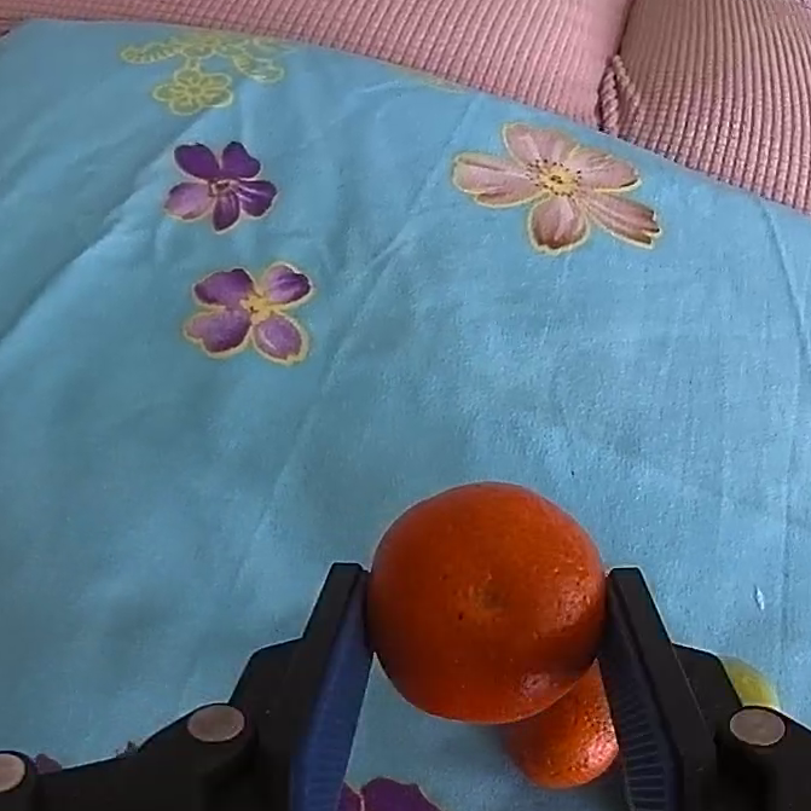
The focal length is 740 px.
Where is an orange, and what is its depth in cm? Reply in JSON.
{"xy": [487, 581], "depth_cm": 10.5}
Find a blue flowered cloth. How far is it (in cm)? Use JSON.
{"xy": [44, 434], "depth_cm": 18.5}
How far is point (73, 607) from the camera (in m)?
0.161
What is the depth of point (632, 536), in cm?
21.3
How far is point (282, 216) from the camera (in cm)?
25.7
